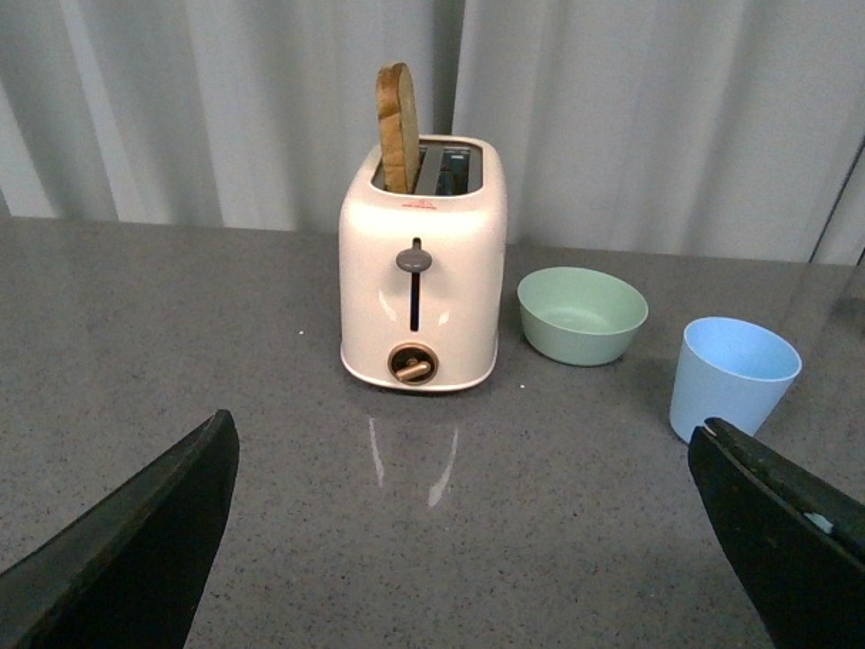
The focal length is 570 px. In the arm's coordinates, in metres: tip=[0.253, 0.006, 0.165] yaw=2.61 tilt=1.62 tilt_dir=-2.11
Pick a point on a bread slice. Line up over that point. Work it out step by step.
Bread slice: at (398, 121)
Going straight down, the gripper lands: below the image
Error right in the image ≈ -0.015 m
Error up in the image ≈ 0.366 m
Image right, in the arm's axes = (cos(yaw), sin(yaw)) = (cos(2.61), sin(2.61)) = (-0.862, 0.507)
Image up, in the arm's axes = (-sin(yaw), cos(yaw)) = (-0.507, -0.862)
Move = error right × image right + error up × image up = -0.015 × (-0.862, 0.507) + 0.366 × (-0.507, -0.862) = (-0.173, -0.323) m
Goal = tip + move = (0.253, 0.006) + (-0.173, -0.323) = (0.080, -0.317) m
Distance to move = √((-0.173)² + (-0.323)²) = 0.366 m
Lined up already (within 0.02 m)? 0.366 ≥ 0.02, so no
